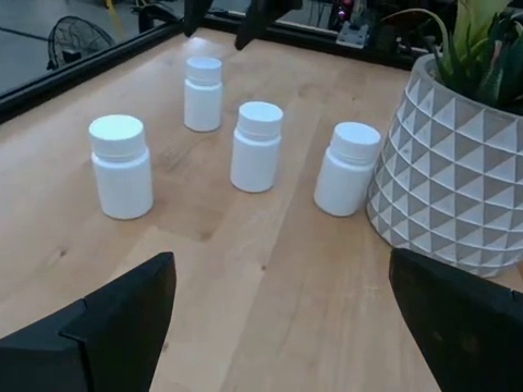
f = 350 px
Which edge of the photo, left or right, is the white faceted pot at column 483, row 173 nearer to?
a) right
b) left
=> a
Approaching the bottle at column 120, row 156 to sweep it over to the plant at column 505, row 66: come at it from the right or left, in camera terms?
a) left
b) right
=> a
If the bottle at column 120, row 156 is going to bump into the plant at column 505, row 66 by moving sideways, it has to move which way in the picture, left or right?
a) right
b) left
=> a
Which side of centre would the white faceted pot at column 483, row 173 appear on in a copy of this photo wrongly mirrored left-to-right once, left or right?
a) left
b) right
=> a
